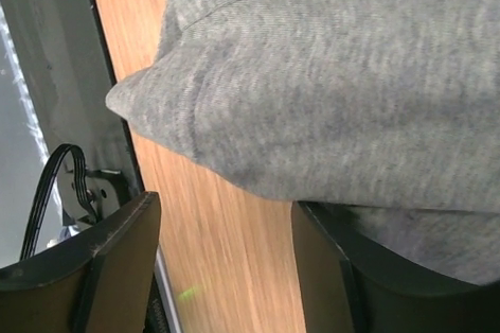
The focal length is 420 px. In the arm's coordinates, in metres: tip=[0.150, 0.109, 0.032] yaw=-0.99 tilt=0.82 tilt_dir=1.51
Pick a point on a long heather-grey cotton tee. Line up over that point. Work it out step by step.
Long heather-grey cotton tee: at (375, 71)
Spot straight below the gripper: (268, 178)
Gap right in the picture ≈ 0.046 m
Gap up in the picture ≈ 0.054 m
Picture right, in the arm's axes = (cos(yaw), sin(yaw)) = (cos(-0.99), sin(-0.99)) = (0.549, -0.836)
Picture up, in the arm's axes = (-sin(yaw), cos(yaw)) = (0.836, 0.549)
Move = gap right × picture right + gap up × picture up = 0.046 × (0.549, -0.836) + 0.054 × (0.836, 0.549) = (0.070, -0.009) m
New position = tip + move = (0.150, 0.109) + (0.070, -0.009) = (0.220, 0.100) m
Distance to move = √(0.070² + (-0.009)²) = 0.071 m
Lined up to begin with (within 0.02 m)? 0.071 ≥ 0.02, so no
